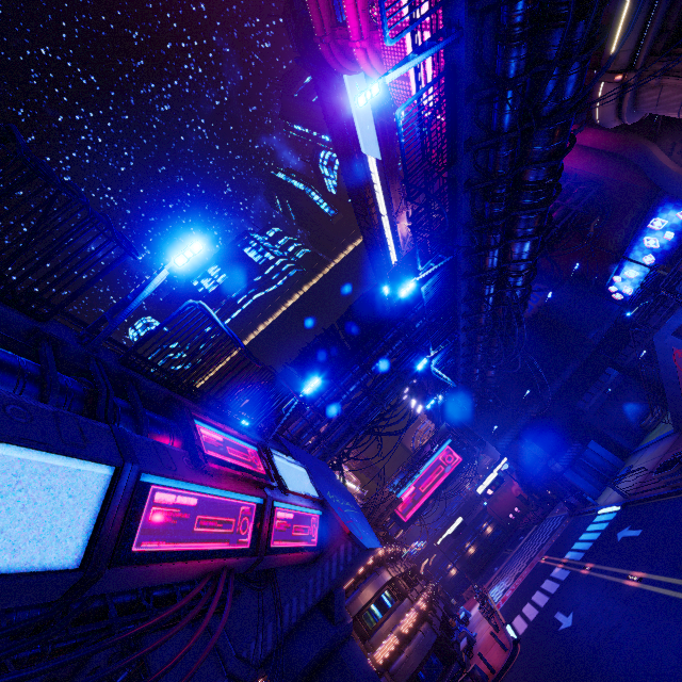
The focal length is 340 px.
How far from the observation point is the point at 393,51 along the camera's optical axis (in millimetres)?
23578

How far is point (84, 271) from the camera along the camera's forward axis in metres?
6.43

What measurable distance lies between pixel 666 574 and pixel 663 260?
26.9 m

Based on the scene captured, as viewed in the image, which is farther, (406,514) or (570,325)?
(406,514)

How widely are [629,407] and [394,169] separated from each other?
1522 inches

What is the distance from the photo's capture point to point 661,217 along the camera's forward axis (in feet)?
86.5

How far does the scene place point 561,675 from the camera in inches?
526

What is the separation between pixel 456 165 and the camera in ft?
38.1

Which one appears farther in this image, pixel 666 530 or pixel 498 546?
pixel 498 546

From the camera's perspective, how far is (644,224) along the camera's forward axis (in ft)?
90.6

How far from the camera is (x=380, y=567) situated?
1110 inches

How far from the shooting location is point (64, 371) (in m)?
7.05

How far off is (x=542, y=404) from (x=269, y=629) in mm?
30705

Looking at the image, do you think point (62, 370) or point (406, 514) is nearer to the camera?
point (62, 370)

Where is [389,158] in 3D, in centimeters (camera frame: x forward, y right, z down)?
(4625, 658, -2479)

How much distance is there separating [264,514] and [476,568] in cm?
6545

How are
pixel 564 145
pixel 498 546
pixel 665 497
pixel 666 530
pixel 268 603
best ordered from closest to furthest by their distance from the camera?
1. pixel 564 145
2. pixel 268 603
3. pixel 666 530
4. pixel 665 497
5. pixel 498 546

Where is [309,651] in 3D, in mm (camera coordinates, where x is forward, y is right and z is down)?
(12500, -1152, 11387)

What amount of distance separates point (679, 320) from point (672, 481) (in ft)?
25.6

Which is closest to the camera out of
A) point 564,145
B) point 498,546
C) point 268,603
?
point 564,145

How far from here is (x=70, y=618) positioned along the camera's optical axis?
5270mm

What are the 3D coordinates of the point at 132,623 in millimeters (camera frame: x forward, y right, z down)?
(9312, -5689, 7726)

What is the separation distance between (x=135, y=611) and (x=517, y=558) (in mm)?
43091
